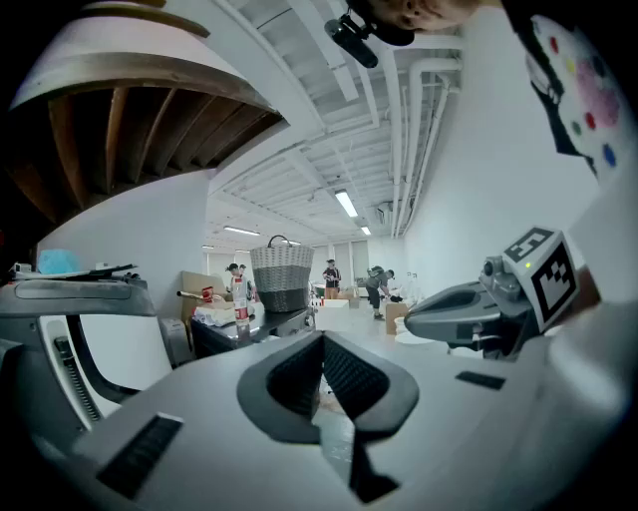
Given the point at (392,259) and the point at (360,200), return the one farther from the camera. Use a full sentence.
Comparing how far the point at (392,259) and the point at (360,200) are from the camera, the farther is the point at (392,259).
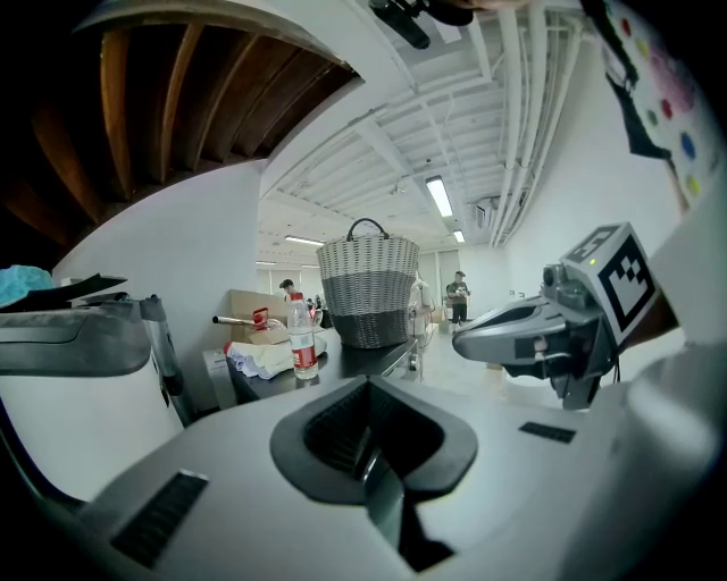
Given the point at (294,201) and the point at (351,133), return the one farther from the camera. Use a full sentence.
Comparing how far the point at (294,201) and the point at (351,133) are from the camera, the farther is the point at (294,201).
